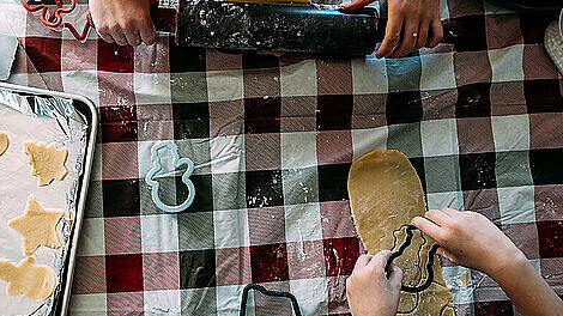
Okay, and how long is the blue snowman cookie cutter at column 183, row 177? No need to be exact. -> 0.1 meters
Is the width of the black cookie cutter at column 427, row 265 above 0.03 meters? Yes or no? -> yes
